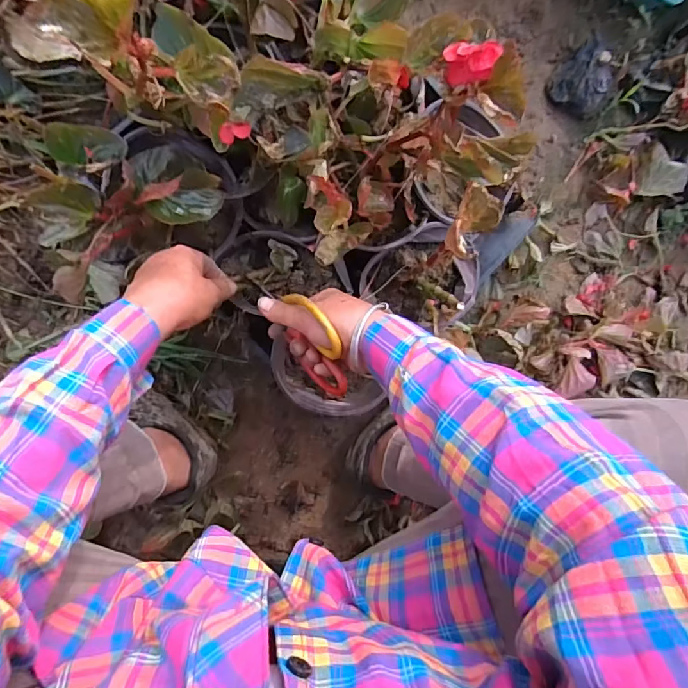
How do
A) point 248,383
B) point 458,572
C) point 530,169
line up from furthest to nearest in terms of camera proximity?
1. point 530,169
2. point 248,383
3. point 458,572

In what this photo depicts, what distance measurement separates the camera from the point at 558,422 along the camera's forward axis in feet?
0.86

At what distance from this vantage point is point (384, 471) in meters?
0.57

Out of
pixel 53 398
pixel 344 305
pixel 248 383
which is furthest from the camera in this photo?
pixel 248 383

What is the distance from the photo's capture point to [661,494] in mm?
244

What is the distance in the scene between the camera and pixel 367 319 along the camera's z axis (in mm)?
365

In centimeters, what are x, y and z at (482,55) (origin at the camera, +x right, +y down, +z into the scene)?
(9.4, -19.5, 31.4)

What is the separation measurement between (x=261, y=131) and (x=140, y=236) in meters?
0.16

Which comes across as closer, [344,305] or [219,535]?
[219,535]

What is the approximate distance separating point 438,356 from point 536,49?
660 mm

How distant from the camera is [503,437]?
0.849 feet

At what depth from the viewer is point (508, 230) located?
0.67m

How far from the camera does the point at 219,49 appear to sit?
37.1 cm

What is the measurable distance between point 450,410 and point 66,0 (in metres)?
0.32

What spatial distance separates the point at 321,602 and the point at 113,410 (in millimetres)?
204

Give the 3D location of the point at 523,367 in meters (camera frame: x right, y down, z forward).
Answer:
(0.257, 0.033, 0.665)

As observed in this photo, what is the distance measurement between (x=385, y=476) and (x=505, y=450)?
33.9 cm

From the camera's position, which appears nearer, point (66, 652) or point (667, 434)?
point (667, 434)

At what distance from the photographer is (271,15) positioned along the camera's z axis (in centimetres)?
42.2

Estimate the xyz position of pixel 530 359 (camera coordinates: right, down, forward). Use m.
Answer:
(0.265, 0.021, 0.659)

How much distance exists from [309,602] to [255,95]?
37.7 cm

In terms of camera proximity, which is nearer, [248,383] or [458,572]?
[458,572]

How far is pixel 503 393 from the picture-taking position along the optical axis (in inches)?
10.88
